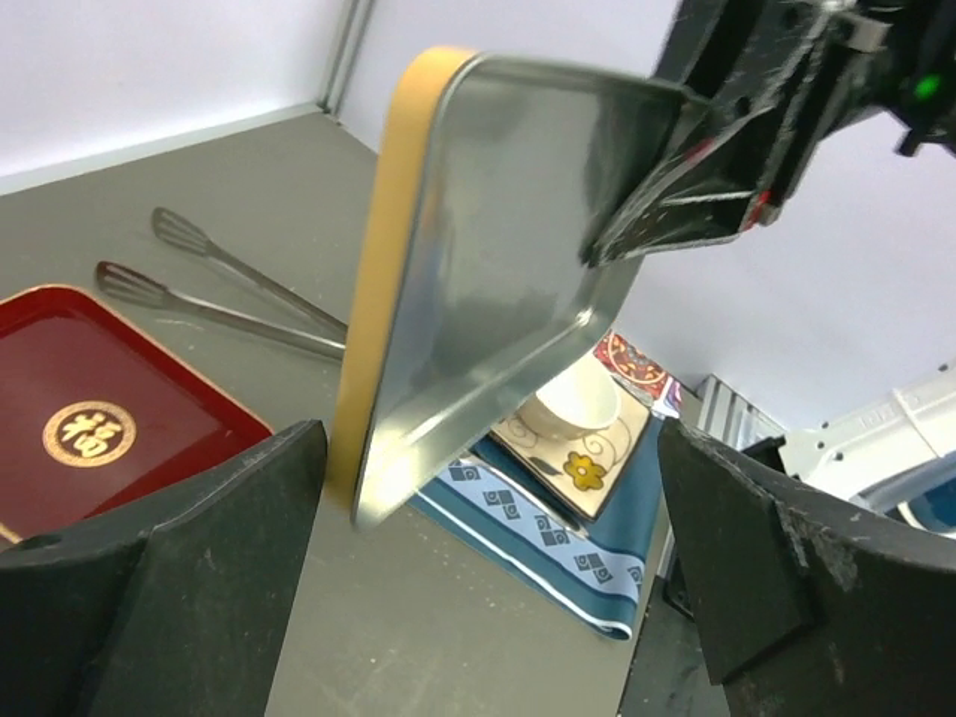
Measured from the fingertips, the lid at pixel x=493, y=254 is 5.5 cm away.
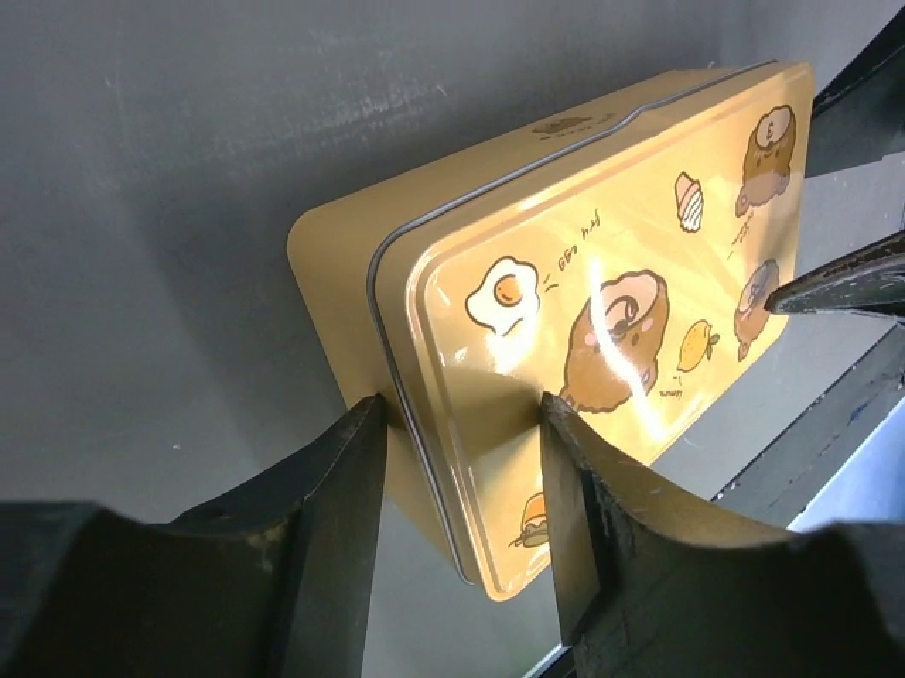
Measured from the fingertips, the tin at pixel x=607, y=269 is 5.4 cm away.
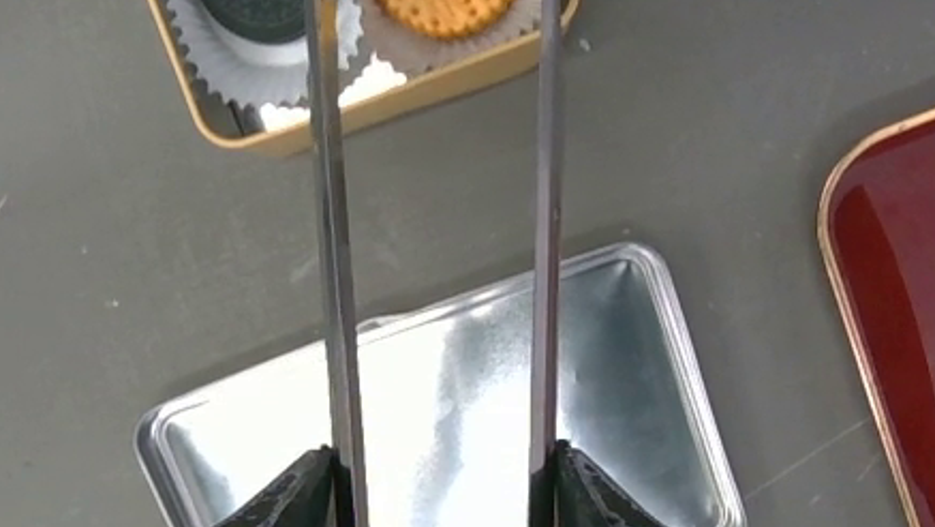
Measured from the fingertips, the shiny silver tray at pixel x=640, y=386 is 16.0 cm away.
